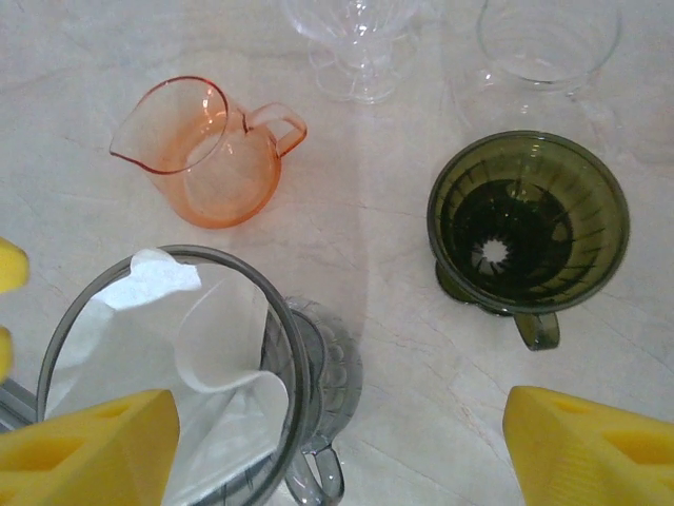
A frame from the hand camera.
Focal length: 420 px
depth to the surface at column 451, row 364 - 29.4 cm
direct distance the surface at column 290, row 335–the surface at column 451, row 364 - 18.4 cm
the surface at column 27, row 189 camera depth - 39.4 cm
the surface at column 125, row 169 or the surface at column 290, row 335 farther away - the surface at column 125, row 169
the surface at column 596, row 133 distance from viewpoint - 31.3 cm
